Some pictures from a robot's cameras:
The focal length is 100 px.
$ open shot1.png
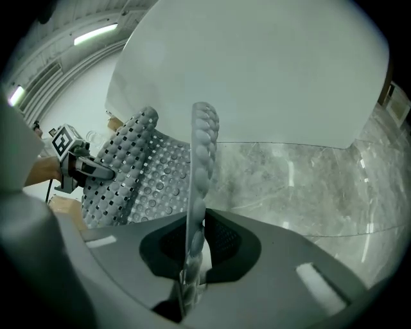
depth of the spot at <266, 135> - 13.1 inches
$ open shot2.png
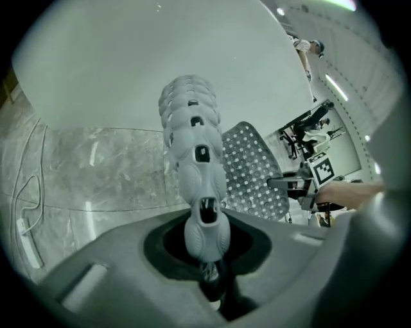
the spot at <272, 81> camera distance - 10.1 inches
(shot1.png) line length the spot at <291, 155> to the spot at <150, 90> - 23.4 inches
